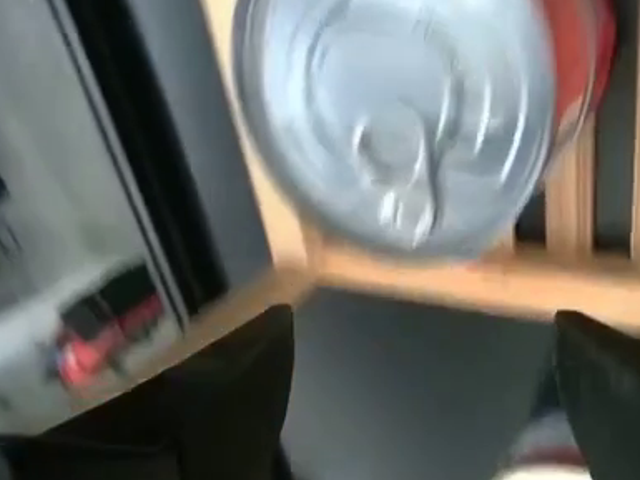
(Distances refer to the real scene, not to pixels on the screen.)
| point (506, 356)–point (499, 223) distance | 0.119 m |
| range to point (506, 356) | 0.220 m |
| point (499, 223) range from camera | 0.120 m |
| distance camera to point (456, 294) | 0.202 m |
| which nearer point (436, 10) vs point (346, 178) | point (436, 10) |
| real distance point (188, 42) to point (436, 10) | 0.164 m |
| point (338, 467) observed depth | 0.337 m |
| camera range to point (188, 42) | 0.245 m |
